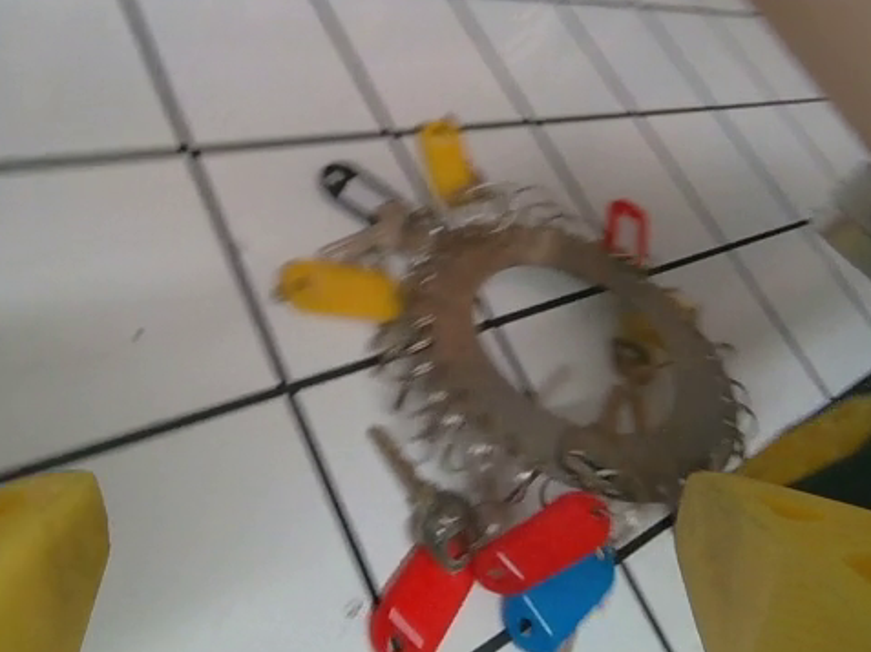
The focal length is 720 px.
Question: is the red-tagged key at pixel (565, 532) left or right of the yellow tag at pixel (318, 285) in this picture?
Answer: right

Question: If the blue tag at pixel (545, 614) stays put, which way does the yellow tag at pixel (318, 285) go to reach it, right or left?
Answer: right

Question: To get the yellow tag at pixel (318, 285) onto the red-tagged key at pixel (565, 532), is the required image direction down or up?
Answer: down

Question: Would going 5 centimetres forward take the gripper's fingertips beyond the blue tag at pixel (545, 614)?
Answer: no

